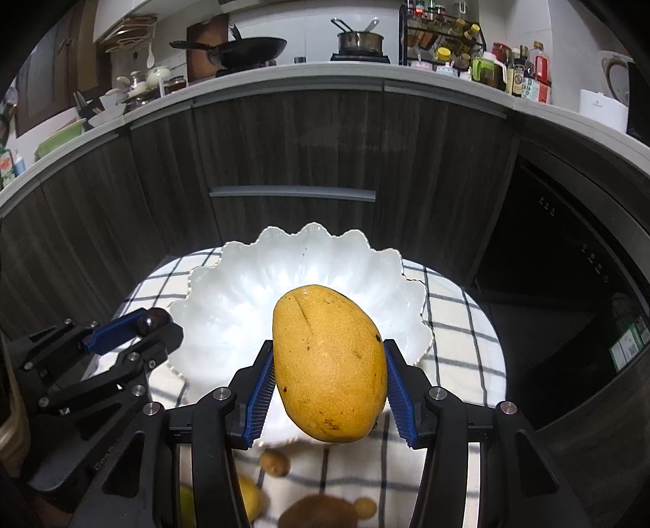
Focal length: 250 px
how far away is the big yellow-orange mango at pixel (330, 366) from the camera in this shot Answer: 3.5in
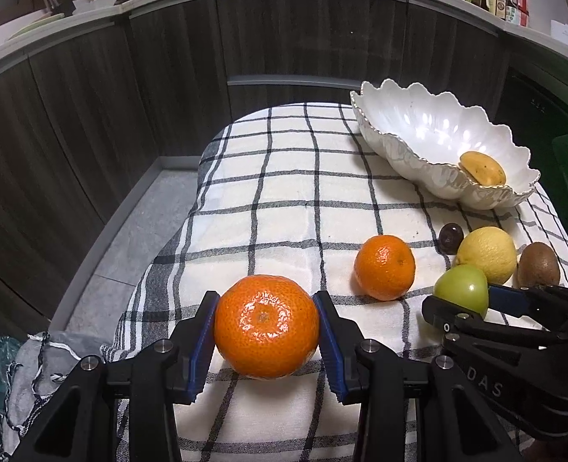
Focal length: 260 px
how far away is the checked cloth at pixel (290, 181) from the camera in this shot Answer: 10.9in
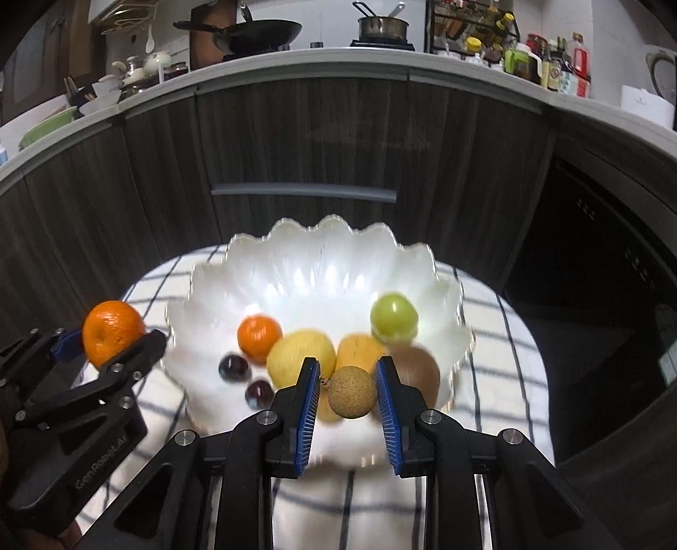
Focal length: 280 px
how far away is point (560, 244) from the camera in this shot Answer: 19.3in
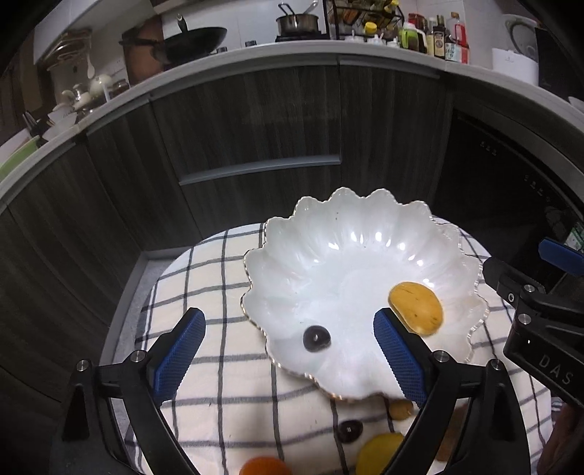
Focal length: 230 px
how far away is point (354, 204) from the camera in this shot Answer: 12.8in
